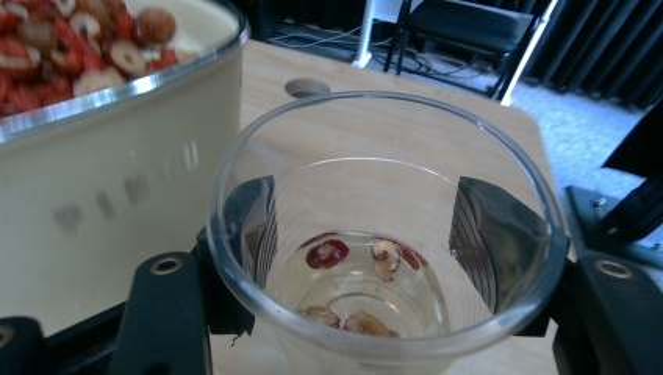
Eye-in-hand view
How far from the fruit tub at column 118, row 171 is the point at column 565, row 189, in centimeters? Answer in JSON.
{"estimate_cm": 146.1}
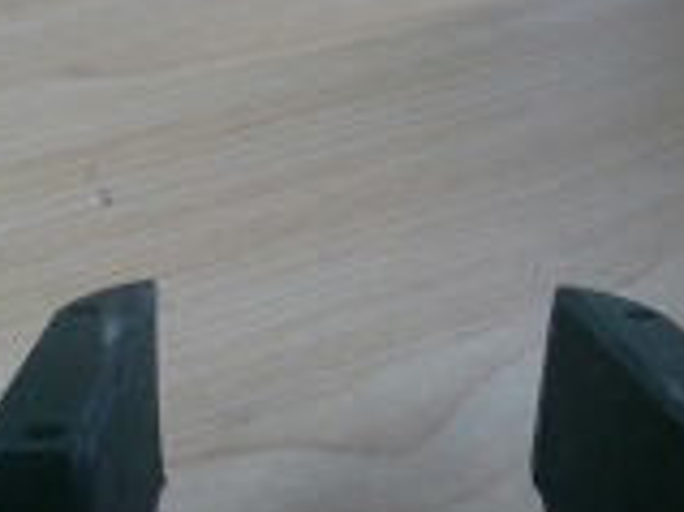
How far from the point at column 273, row 66 is the point at column 49, row 294, in centimeters? Answer in JSON.
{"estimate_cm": 7.4}
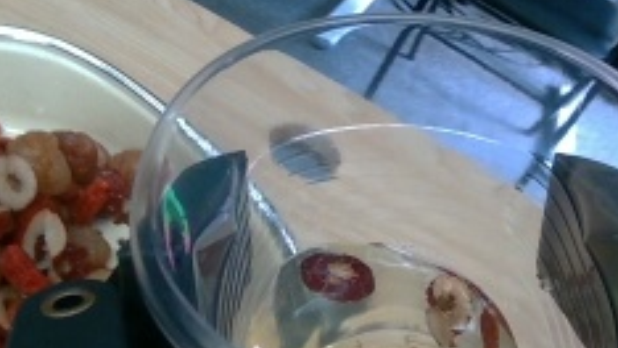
How far from the point at column 9, row 88 is the point at column 30, row 254, in centimeters? Answer in JSON.
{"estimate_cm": 6.3}
